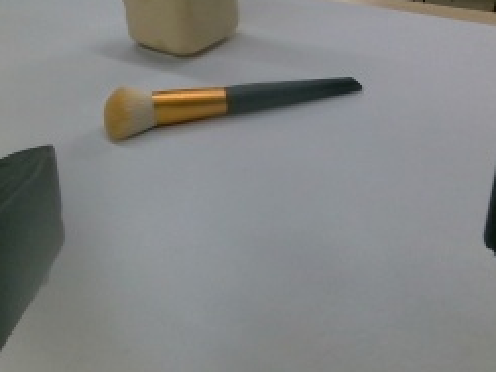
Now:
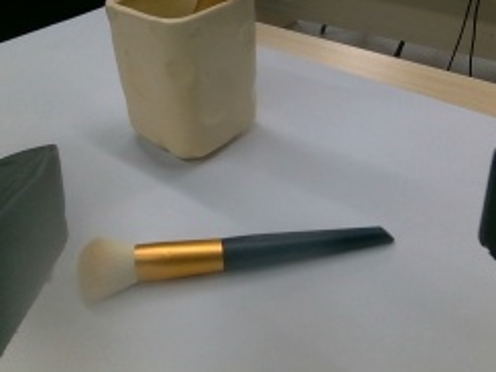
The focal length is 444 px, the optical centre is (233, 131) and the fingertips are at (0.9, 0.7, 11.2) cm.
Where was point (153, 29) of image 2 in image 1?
out of view
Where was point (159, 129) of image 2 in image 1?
[157, 27]
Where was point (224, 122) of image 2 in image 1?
[214, 21]
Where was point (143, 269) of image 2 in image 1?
[160, 110]
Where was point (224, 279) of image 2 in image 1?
[227, 120]
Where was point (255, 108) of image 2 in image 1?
[238, 18]
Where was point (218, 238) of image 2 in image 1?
[220, 87]
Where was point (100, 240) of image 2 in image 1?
[122, 89]
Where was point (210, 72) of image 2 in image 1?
out of view
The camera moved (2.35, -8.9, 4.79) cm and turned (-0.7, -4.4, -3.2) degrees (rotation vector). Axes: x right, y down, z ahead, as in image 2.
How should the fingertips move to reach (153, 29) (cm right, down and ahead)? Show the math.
Match in image 1: out of view, so can't triangulate
Depth ≈ 26.1 cm
Right of the camera = (x - centre x) × depth / focal length = (153 - 233) × 26.1 / 444 = -4.7 cm
Down from the camera = (y - centre y) × depth / focal length = (29 - 131) × 26.1 / 444 = -6.0 cm
From the fingertips = (right, down, depth) - fingertips = (-4.7, -6.0, 26.1) - (0.9, 0.7, 11.2) = (-5.6, -6.7, 14.9) cm
Between the fingers? no
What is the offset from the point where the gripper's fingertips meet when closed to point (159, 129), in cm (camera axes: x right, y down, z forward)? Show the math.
Match in image 1: (157, 27)
Lens distortion: small
With the camera's turn undone = (157, 27) rotated by (0.7, 4.4, 3.2) degrees = (198, 19)
Shift in y = 19 - 129 = -110 px
Pixels from centre = 19 - 131 = -112 px
Depth = (focal length × move down - pixels from centre × move ahead) / shift = (444 × (-8.9) - (-112) × 4.79) / (-110) = (-3951.6 - (-536.48)) / (-110) = -3415.12 / (-110) = 31.0 cm
Right of the camera = (x - centre x) × depth / focal length = (159 - 233) × 31.0 / 444 = -5.2 cm
Down from the camera = (y - centre y) × depth / focal length = (129 - 131) × 31.0 / 444 = -0.1 cm
From the fingertips = (right, down, depth) - fingertips = (-5.2, -0.1, 31.0) - (0.9, 0.7, 11.2) = (-6.1, -0.8, 19.8) cm
Between the fingers? no
